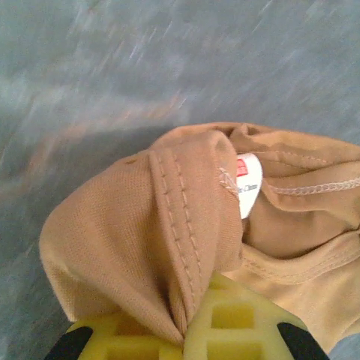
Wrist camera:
what depth is the shirt at pixel <133, 240> at
a) 3.7 cm
b) 6.5 cm
b
Depth check: which is nearer the camera, the spot at pixel <194, 43> or the spot at pixel <26, 287>?
a) the spot at pixel <194, 43>
b) the spot at pixel <26, 287>
b
Compared with the spot at pixel <288, 47>, is the spot at pixel <337, 159> closer to the camera?
a) Yes
b) No
a
Is it more than 30 cm from the camera to the small white neck tag at pixel <247, 183>?
a) No
b) Yes
a
please estimate depth for the spot at pixel <192, 311>
a) 10.3 cm
b) 6.3 cm
c) 16.8 cm
b
